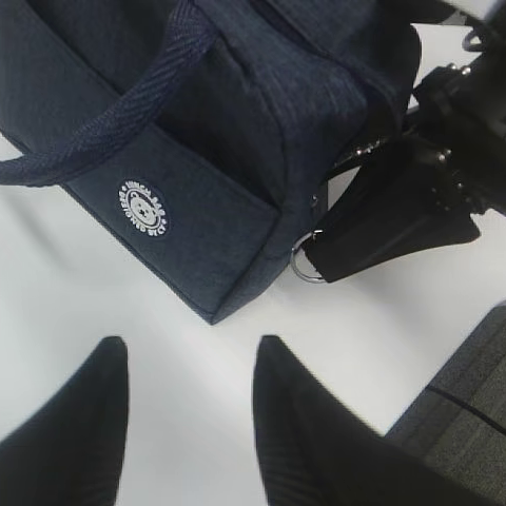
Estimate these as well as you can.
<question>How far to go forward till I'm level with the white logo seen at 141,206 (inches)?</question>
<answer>6.6 in.</answer>
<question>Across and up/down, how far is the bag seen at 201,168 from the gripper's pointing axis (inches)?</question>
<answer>Right by 0.2 in; up by 0.8 in.</answer>
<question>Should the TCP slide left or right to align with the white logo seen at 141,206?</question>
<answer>Left.</answer>
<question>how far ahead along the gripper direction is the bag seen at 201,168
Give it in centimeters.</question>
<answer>13.0 cm.</answer>
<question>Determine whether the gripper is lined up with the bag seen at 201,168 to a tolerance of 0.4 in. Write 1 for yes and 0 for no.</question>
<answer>0</answer>
